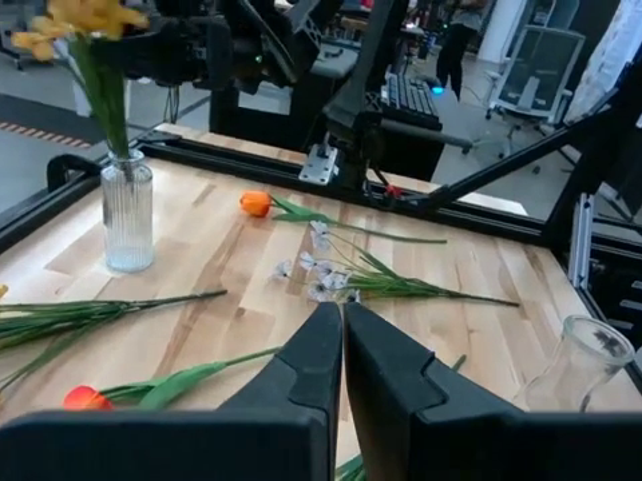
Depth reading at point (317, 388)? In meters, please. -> 0.063 m
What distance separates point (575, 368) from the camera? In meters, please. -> 0.316 m
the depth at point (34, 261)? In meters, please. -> 0.468 m
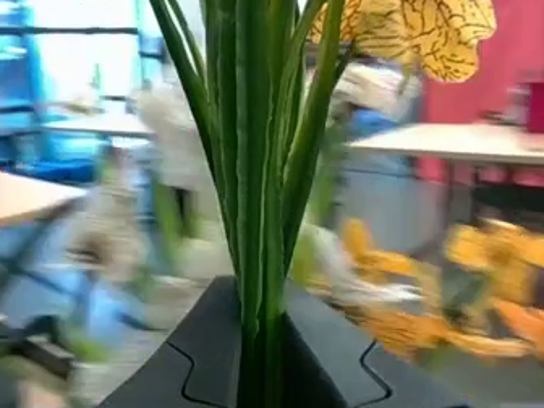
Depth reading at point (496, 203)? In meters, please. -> 2.314 m
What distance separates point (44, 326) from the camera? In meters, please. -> 0.700 m
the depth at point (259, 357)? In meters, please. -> 0.088 m
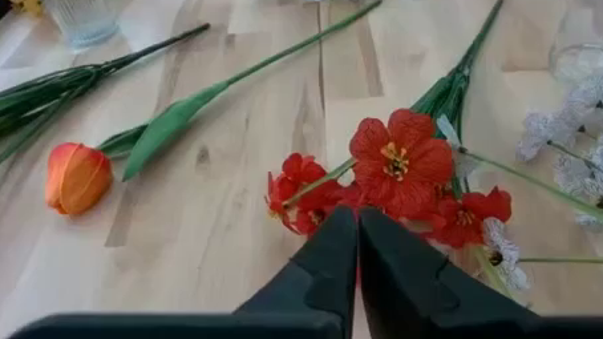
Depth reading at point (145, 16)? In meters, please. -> 0.441 m
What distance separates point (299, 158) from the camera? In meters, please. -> 0.243 m
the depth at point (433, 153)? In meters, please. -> 0.182 m
